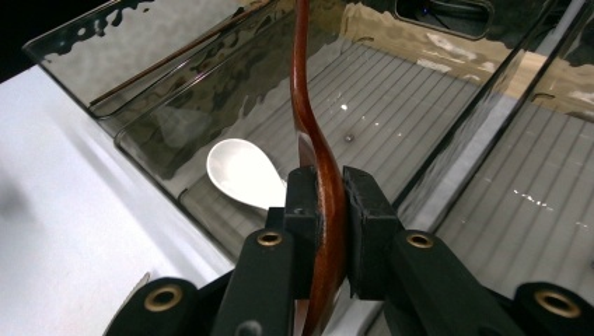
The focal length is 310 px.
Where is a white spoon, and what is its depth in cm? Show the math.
Location: (240, 168)
Endpoints: (236, 199), (261, 150)
Apparent span = √((261 - 236)² + (199 - 150)²) = 55 px
True span ≈ 4.2 cm
Depth = focal length × true span / apparent span = 310 × 4.2 / 55 = 23.7 cm
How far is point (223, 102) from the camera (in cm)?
24.1
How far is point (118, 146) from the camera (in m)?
0.173
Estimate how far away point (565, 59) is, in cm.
21.8
